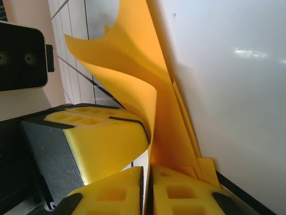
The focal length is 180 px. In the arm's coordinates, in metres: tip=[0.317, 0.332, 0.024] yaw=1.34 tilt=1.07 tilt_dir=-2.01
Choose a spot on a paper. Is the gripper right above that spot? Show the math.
Paper: at (167, 111)
Spot straight below the gripper: (166, 167)
Offset right in the picture ≈ 0.005 m
Offset up in the picture ≈ 0.034 m
Picture right, in the arm's axes = (cos(yaw), sin(yaw)) = (cos(1.34), sin(1.34)) = (0.229, 0.973)
Picture up, in the arm's axes = (-sin(yaw), cos(yaw)) = (-0.973, 0.229)
Move = offset right · picture right + offset up · picture up = 0.005 · (0.229, 0.973) + 0.034 · (-0.973, 0.229) = (-0.032, 0.013) m
Target = tip + move = (0.317, 0.332) + (-0.032, 0.013) = (0.285, 0.345) m
Distance to move = √((-0.032)² + 0.013²) = 0.035 m
Lined up (within 0.02 m)? 0.035 ≥ 0.02, so no
